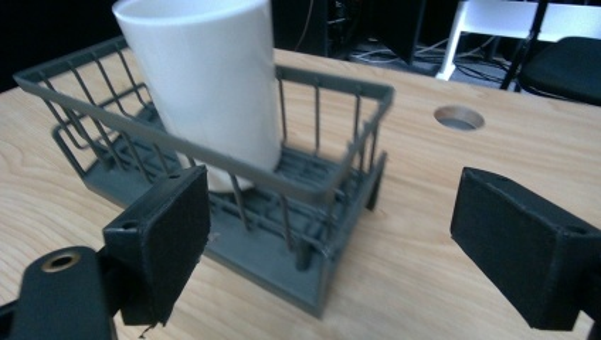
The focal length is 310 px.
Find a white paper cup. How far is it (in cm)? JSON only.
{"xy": [199, 40], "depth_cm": 12.5}
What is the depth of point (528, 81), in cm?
78.4
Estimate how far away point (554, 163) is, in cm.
26.7
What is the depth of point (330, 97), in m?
0.371
